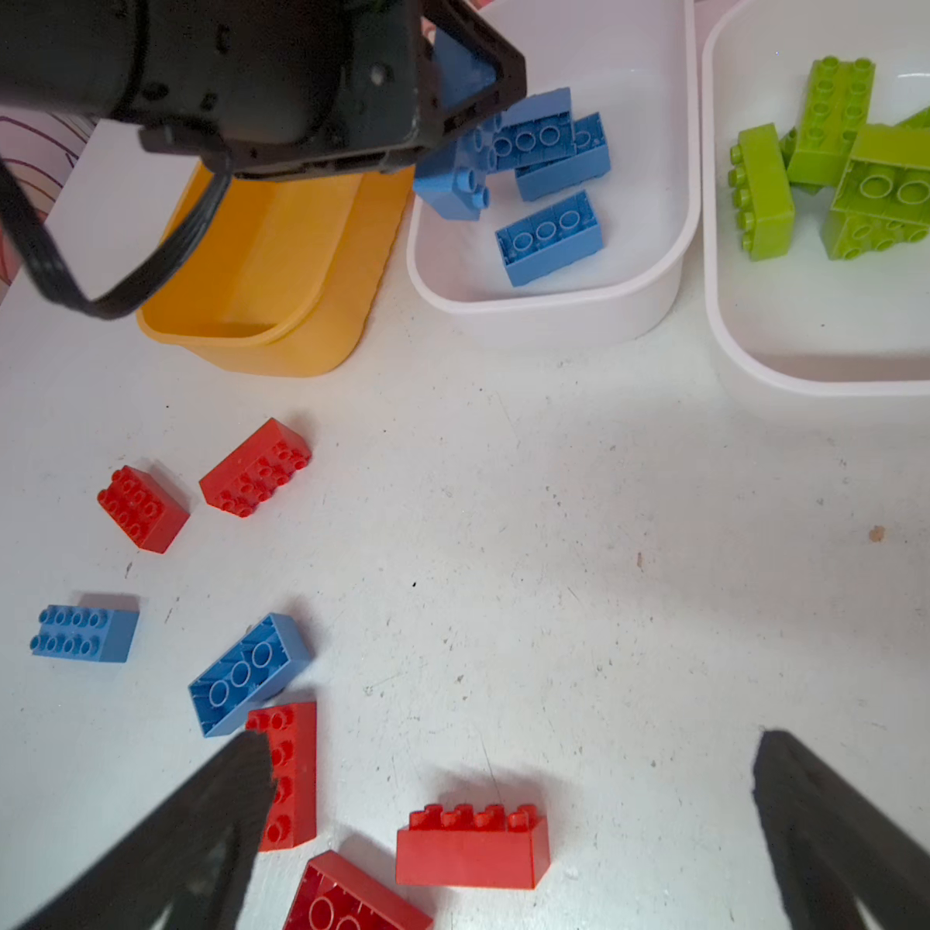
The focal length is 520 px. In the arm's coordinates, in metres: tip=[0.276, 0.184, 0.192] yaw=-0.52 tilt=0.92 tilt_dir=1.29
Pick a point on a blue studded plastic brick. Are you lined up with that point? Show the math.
Blue studded plastic brick: pixel (269, 656)
Going straight down, the gripper lands at: (615, 724)
Offset right in the image ≈ -0.187 m
Offset up in the image ≈ 0.033 m
Image right, in the arm's axes = (cos(yaw), sin(yaw)) = (cos(-0.52), sin(-0.52)) = (0.868, -0.497)
Image up, in the arm's axes = (-sin(yaw), cos(yaw)) = (0.497, 0.868)
Move = offset right × image right + offset up × image up = -0.187 × (0.868, -0.497) + 0.033 × (0.497, 0.868) = (-0.146, 0.122) m
Goal = tip + move = (0.276, 0.184) + (-0.146, 0.122) = (0.130, 0.306) m
Length of the move = √((-0.146)² + 0.122²) = 0.190 m
Lined up (within 0.02 m)? 0.190 ≥ 0.02, so no
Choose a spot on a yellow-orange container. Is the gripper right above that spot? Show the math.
Yellow-orange container: pixel (264, 304)
Going straight down, the gripper lands at: (615, 724)
Offset right in the image ≈ -0.253 m
Offset up in the image ≈ 0.289 m
Image right, in the arm's axes = (cos(yaw), sin(yaw)) = (cos(-0.52), sin(-0.52)) = (0.868, -0.497)
Image up, in the arm's axes = (-sin(yaw), cos(yaw)) = (0.497, 0.868)
Move = offset right × image right + offset up × image up = -0.253 × (0.868, -0.497) + 0.289 × (0.497, 0.868) = (-0.076, 0.377) m
Goal = tip + move = (0.276, 0.184) + (-0.076, 0.377) = (0.200, 0.561) m
Length of the move = √((-0.076)² + 0.377²) = 0.385 m
Lined up (within 0.02 m)? 0.385 ≥ 0.02, so no
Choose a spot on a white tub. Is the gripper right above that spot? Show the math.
White tub: pixel (615, 49)
Going straight down, the gripper lands at: (615, 724)
Offset right in the image ≈ 0.043 m
Offset up in the image ≈ 0.413 m
Image right, in the arm's axes = (cos(yaw), sin(yaw)) = (cos(-0.52), sin(-0.52)) = (0.868, -0.497)
Image up, in the arm's axes = (-sin(yaw), cos(yaw)) = (0.497, 0.868)
Move = offset right × image right + offset up × image up = 0.043 × (0.868, -0.497) + 0.413 × (0.497, 0.868) = (0.243, 0.337) m
Goal = tip + move = (0.276, 0.184) + (0.243, 0.337) = (0.519, 0.521) m
Length of the move = √(0.243² + 0.337²) = 0.415 m
Lined up (within 0.02 m)? 0.415 ≥ 0.02, so no
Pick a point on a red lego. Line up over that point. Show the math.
Red lego: pixel (460, 847)
Going straight down, the gripper lands at: (615, 724)
Offset right in the image ≈ -0.067 m
Offset up in the image ≈ -0.044 m
Image right, in the arm's axes = (cos(yaw), sin(yaw)) = (cos(-0.52), sin(-0.52)) = (0.868, -0.497)
Image up, in the arm's axes = (-sin(yaw), cos(yaw)) = (0.497, 0.868)
Move = offset right × image right + offset up × image up = -0.067 × (0.868, -0.497) + (-0.044) × (0.497, 0.868) = (-0.080, -0.005) m
Goal = tip + move = (0.276, 0.184) + (-0.080, -0.005) = (0.196, 0.179) m
Length of the move = √((-0.080)² + (-0.005)²) = 0.080 m
Already lined up (within 0.02 m)? 0.080 ≥ 0.02, so no
